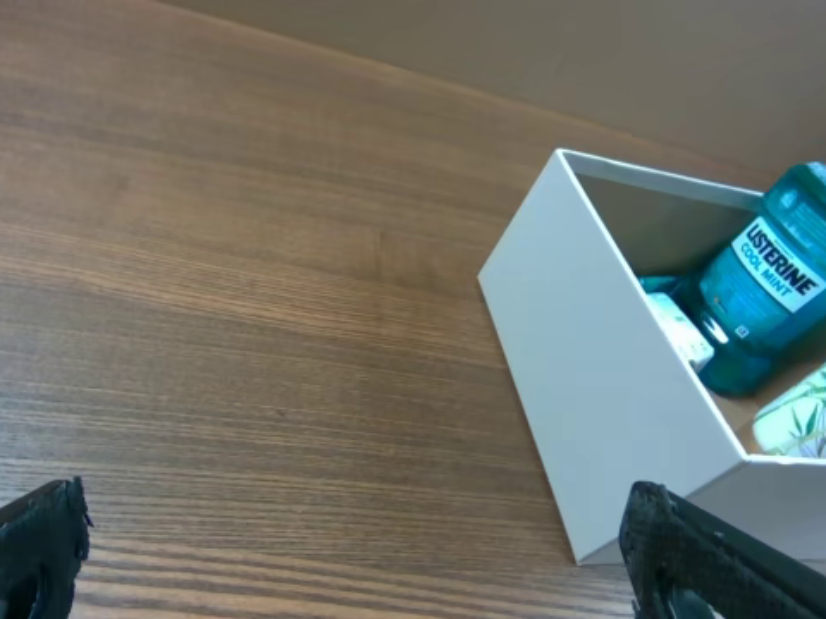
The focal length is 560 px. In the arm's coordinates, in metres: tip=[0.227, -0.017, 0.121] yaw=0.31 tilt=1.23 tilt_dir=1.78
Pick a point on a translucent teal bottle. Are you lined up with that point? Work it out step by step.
Translucent teal bottle: pixel (821, 248)
Spot straight below the gripper: below the picture
Offset right in the picture ≈ 0.264 m
Offset up in the picture ≈ 0.186 m
Picture right, in the arm's axes = (cos(yaw), sin(yaw)) = (cos(0.31), sin(0.31)) = (0.952, 0.305)
Picture up, in the arm's axes = (-sin(yaw), cos(yaw)) = (-0.305, 0.952)
Move = offset right × picture right + offset up × picture up = 0.264 × (0.952, 0.305) + 0.186 × (-0.305, 0.952) = (0.195, 0.258) m
New position = tip + move = (0.227, -0.017) + (0.195, 0.258) = (0.422, 0.241) m
Length of the move = √(0.195² + 0.258²) = 0.323 m
Lined up (within 0.02 m)? 0.323 ≥ 0.02, so no
